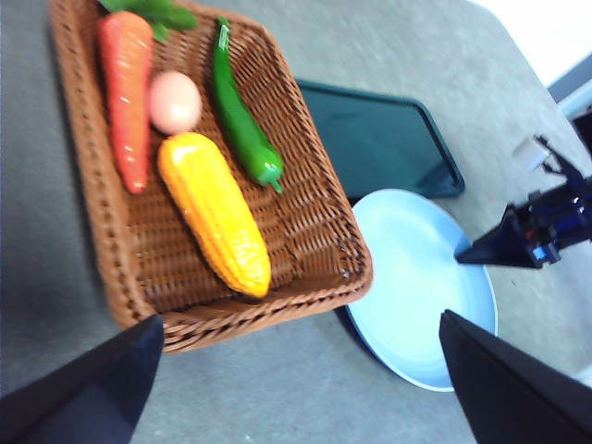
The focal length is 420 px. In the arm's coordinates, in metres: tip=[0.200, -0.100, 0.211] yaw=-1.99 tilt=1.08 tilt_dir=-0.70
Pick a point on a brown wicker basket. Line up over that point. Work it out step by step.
Brown wicker basket: pixel (154, 270)
Spot straight below the gripper: (159, 441)
Gap right in the image ≈ -0.029 m
Gap up in the image ≈ 0.104 m
Image right, in the arm's axes = (cos(yaw), sin(yaw)) = (cos(-1.99), sin(-1.99)) = (-0.407, -0.913)
Image up, in the arm's axes = (-sin(yaw), cos(yaw)) = (0.913, -0.407)
Move = gap right × image right + gap up × image up = -0.029 × (-0.407, -0.913) + 0.104 × (0.913, -0.407) = (0.107, -0.016) m
Goal = tip + move = (0.200, -0.100) + (0.107, -0.016) = (0.307, -0.116) m
Length of the move = √(0.107² + (-0.016)²) = 0.108 m
Lined up already (within 0.02 m)? 0.108 ≥ 0.02, so no
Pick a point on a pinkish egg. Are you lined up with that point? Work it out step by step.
Pinkish egg: pixel (173, 94)
Spot straight below the gripper: (159, 441)
Gap right in the image ≈ -0.051 m, ignoring height (the point only appears right of the landing spot because of the viewpoint)
Gap up in the image ≈ 0.236 m
Image right, in the arm's axes = (cos(yaw), sin(yaw)) = (cos(-1.99), sin(-1.99)) = (-0.407, -0.913)
Image up, in the arm's axes = (-sin(yaw), cos(yaw)) = (0.913, -0.407)
Move = gap right × image right + gap up × image up = -0.051 × (-0.407, -0.913) + 0.236 × (0.913, -0.407) = (0.236, -0.049) m
Goal = tip + move = (0.200, -0.100) + (0.236, -0.049) = (0.436, -0.149) m
Length of the move = √(0.236² + (-0.049)²) = 0.241 m
Lined up (within 0.02 m)? 0.241 ≥ 0.02, so no
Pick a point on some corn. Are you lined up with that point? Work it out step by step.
Corn: pixel (194, 168)
Spot straight below the gripper: (159, 441)
Gap right in the image ≈ -0.023 m, ignoring height (the point only appears right of the landing spot because of the viewpoint)
Gap up in the image ≈ 0.166 m
Image right, in the arm's axes = (cos(yaw), sin(yaw)) = (cos(-1.99), sin(-1.99)) = (-0.407, -0.913)
Image up, in the arm's axes = (-sin(yaw), cos(yaw)) = (0.913, -0.407)
Move = gap right × image right + gap up × image up = -0.023 × (-0.407, -0.913) + 0.166 × (0.913, -0.407) = (0.161, -0.047) m
Goal = tip + move = (0.200, -0.100) + (0.161, -0.047) = (0.361, -0.147) m
Length of the move = √(0.161² + (-0.047)²) = 0.168 m
Lined up (within 0.02 m)? 0.168 ≥ 0.02, so no
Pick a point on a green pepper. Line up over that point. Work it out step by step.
Green pepper: pixel (257, 156)
Spot straight below the gripper: (159, 441)
Gap right in the image ≈ 0.027 m
Gap up in the image ≈ 0.212 m
Image right, in the arm's axes = (cos(yaw), sin(yaw)) = (cos(-1.99), sin(-1.99)) = (-0.407, -0.913)
Image up, in the arm's axes = (-sin(yaw), cos(yaw)) = (0.913, -0.407)
Move = gap right × image right + gap up × image up = 0.027 × (-0.407, -0.913) + 0.212 × (0.913, -0.407) = (0.183, -0.111) m
Goal = tip + move = (0.200, -0.100) + (0.183, -0.111) = (0.383, -0.211) m
Length of the move = √(0.183² + (-0.111)²) = 0.214 m
Lined up already (within 0.02 m)? 0.214 ≥ 0.02, so no
